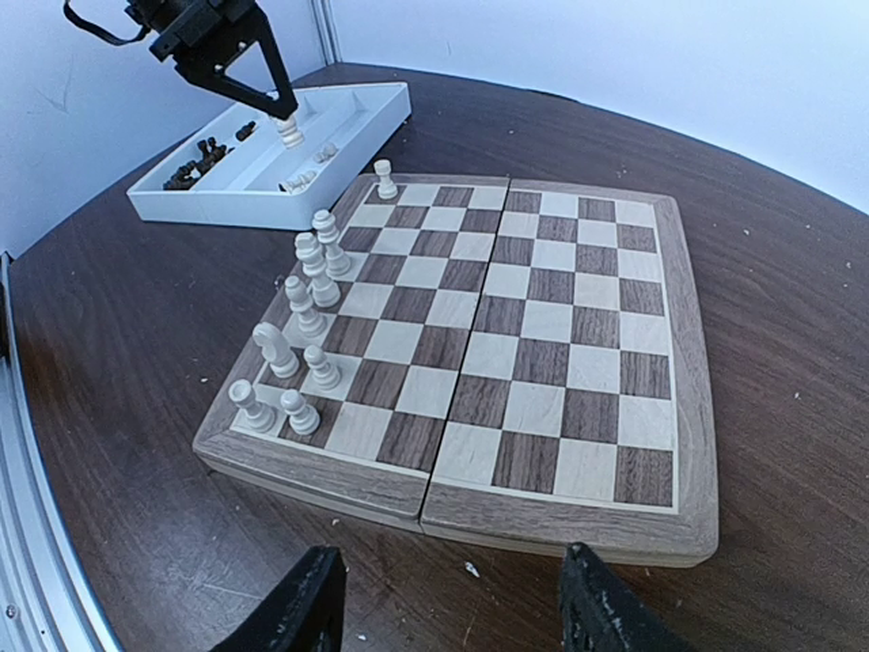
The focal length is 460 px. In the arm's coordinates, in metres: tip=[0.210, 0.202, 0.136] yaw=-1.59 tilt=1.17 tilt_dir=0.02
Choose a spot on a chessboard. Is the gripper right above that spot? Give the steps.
Chessboard: pixel (520, 404)
Where the gripper would land: (477, 625)
Error right in the picture ≈ 0.029 m
Error up in the picture ≈ 0.108 m
Picture right, in the arm's axes = (cos(yaw), sin(yaw)) = (cos(-1.59), sin(-1.59)) = (-0.019, -1.000)
Picture up, in the arm's axes = (-sin(yaw), cos(yaw)) = (1.000, -0.019)
Move = error right × picture right + error up × picture up = 0.029 × (-0.019, -1.000) + 0.108 × (1.000, -0.019) = (0.107, -0.031) m
New position = tip + move = (0.210, 0.202) + (0.107, -0.031) = (0.317, 0.171) m
Distance to move = √(0.107² + (-0.031)²) = 0.111 m
Lined up (within 0.02 m)? 0.111 ≥ 0.02, so no
